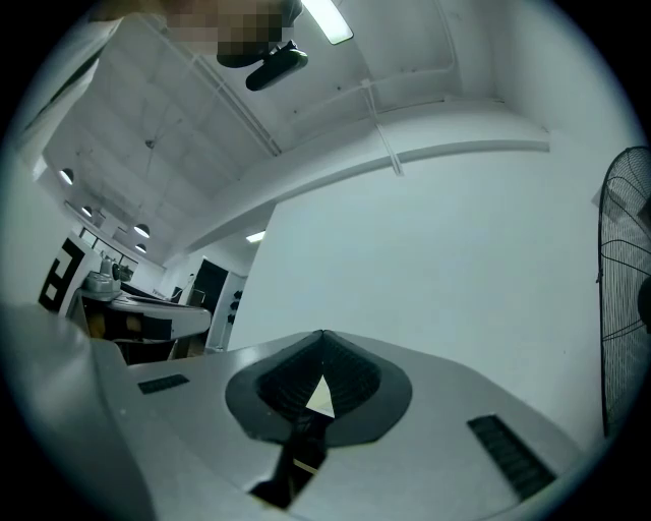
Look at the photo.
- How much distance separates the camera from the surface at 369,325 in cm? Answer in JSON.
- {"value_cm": 50.5}
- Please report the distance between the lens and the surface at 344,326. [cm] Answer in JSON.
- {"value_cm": 54.8}
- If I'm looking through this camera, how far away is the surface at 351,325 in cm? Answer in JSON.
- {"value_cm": 53.7}
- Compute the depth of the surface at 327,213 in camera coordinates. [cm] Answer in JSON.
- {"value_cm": 90.5}
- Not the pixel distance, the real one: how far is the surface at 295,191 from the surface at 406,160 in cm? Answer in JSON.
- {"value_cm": 84.0}
